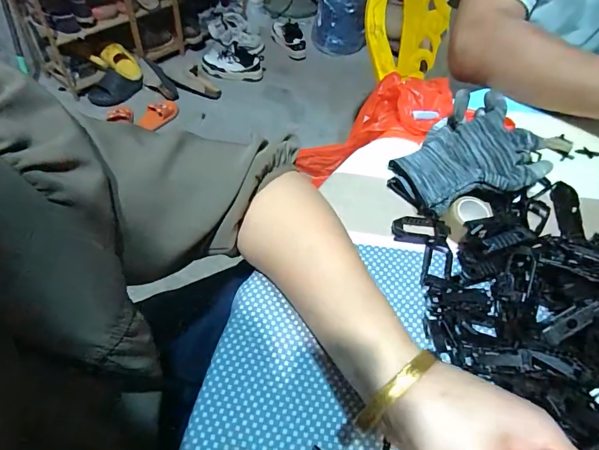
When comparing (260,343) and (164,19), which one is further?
(164,19)

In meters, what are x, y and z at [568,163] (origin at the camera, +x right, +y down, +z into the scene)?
(0.305, -0.070, 0.433)

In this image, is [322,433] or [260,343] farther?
[260,343]

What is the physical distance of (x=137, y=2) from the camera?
66.82 inches

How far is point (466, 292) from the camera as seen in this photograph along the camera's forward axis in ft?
1.005

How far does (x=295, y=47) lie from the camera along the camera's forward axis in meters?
2.112

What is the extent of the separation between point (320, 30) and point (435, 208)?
2055 millimetres

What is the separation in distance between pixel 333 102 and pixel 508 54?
5.278ft

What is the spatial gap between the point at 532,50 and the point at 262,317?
0.481m

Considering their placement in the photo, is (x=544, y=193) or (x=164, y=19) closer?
(x=544, y=193)

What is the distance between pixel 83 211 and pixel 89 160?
0.088 ft

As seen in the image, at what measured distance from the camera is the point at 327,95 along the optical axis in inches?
81.51

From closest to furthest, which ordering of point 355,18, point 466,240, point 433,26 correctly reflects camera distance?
point 466,240
point 433,26
point 355,18

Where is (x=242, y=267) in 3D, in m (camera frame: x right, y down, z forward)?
(-0.062, 0.047, 0.417)

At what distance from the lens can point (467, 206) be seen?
34.8 centimetres

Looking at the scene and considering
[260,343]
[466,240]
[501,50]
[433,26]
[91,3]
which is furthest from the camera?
[91,3]

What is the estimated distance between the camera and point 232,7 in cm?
217.4

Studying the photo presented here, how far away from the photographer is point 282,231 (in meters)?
0.270

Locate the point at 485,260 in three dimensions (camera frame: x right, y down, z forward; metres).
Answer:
(0.154, 0.029, 0.316)

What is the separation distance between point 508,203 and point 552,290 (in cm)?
9.9

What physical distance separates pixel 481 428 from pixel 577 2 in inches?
27.65

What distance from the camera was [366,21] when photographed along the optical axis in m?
1.036

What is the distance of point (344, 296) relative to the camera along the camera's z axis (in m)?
0.232
